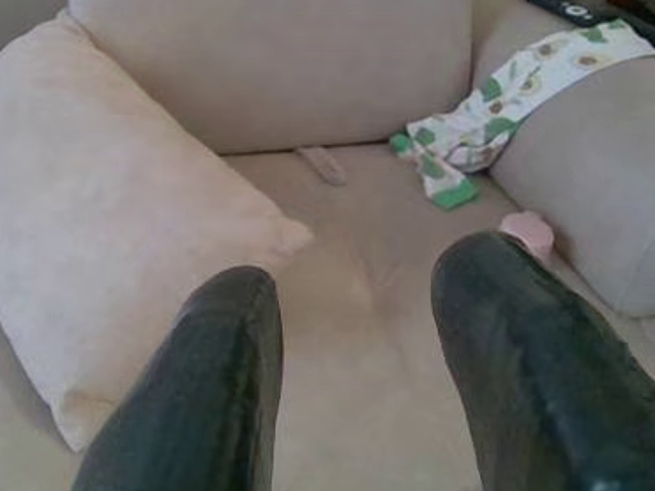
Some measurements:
The surface at x=405, y=182 nearer to the lens than the surface at x=323, y=362? Return JSON. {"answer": false}
What distance separates the surface at x=36, y=248 from the surface at x=557, y=387 (cm)? No need to be exact. Return JSON. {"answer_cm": 67}
Let me know the depth of the surface at x=55, y=76. In cm, please. No need to be exact. Return JSON. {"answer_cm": 79}
Camera-wise, the surface at x=46, y=147 or the surface at x=639, y=198, which is closer? Return JSON. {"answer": "surface at x=46, y=147"}
Distance of the surface at x=36, y=248 from the lens (cm)? No need to be exact. Return JSON. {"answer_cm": 66}
What's the depth of the surface at x=557, y=387 in this frame (cm)? No need to be exact. Return JSON. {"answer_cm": 7}
